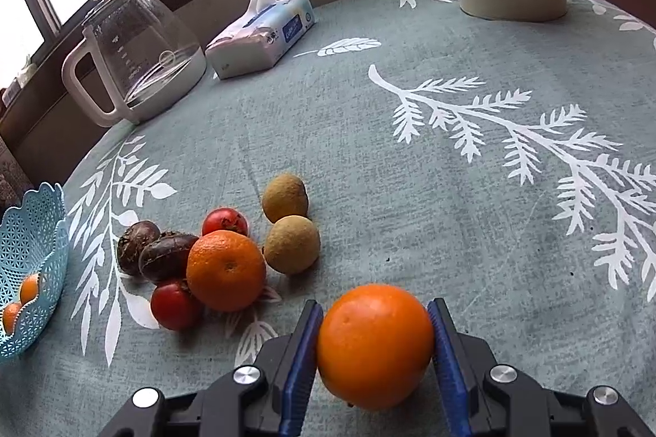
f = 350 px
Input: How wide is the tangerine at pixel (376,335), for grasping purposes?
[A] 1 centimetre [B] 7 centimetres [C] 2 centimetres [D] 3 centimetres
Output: D
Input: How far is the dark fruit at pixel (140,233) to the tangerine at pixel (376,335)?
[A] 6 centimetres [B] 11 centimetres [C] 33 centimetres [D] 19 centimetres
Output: D
